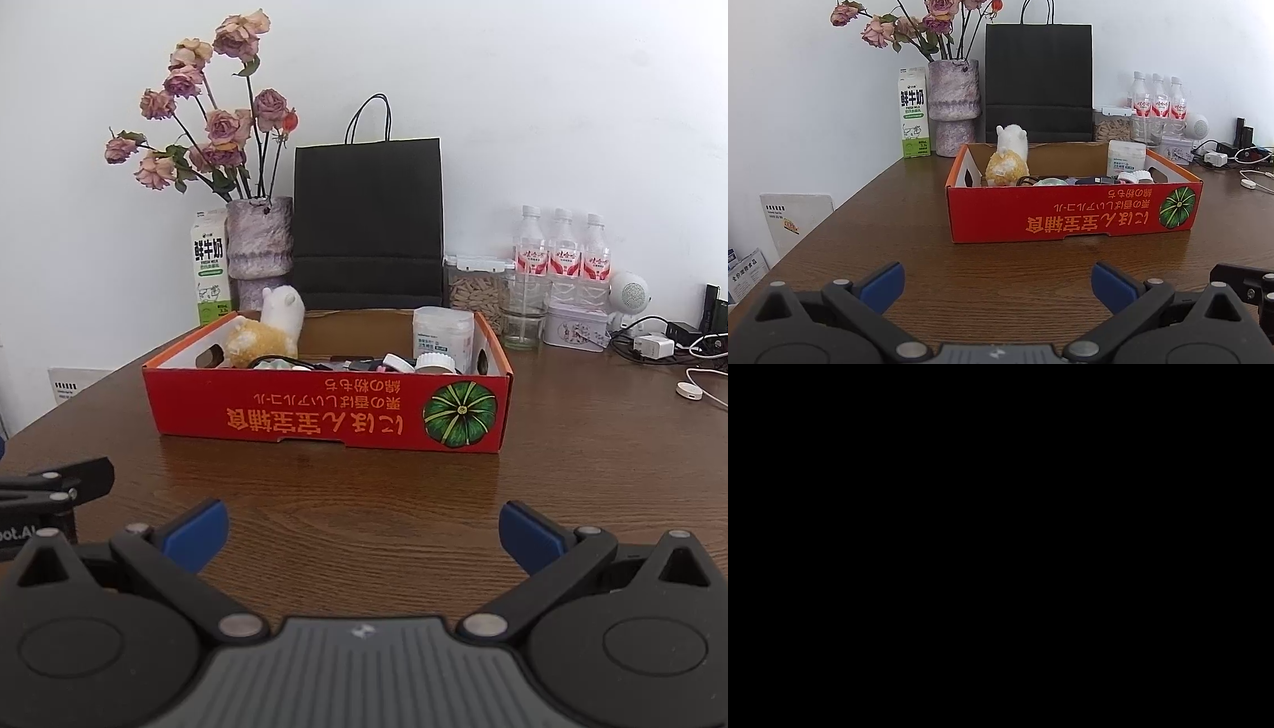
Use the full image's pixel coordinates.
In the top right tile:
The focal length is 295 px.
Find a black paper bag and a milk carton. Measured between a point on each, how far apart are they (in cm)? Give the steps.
Black paper bag: pixel (1039, 82), depth ≈ 64.0 cm
Milk carton: pixel (914, 111), depth ≈ 69.7 cm
Offset across the image ≈ 31.1 cm
Depth offset = 69.7 - 64.0 = 5.7 cm
Distance = √(offset across the image² + depth offset²) = √(31.1² + 5.7²) = 31.6 cm
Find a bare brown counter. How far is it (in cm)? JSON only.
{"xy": [907, 219], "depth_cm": 40.3}
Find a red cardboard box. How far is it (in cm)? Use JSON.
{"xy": [1074, 212], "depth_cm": 32.3}
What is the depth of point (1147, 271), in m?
0.272
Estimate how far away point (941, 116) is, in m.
0.674
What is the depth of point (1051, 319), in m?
0.224
